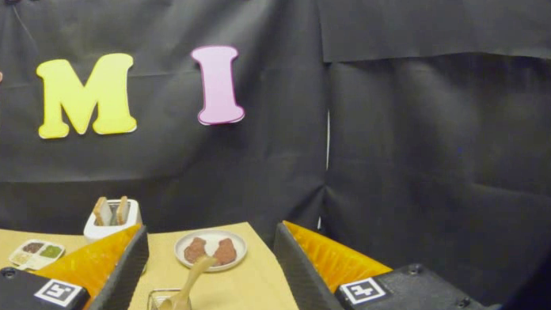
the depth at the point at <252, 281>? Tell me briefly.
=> Around 55 centimeters.
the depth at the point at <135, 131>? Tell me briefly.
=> Around 74 centimeters.
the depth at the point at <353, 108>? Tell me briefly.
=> Around 97 centimeters.
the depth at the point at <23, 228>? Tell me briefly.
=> Around 55 centimeters.
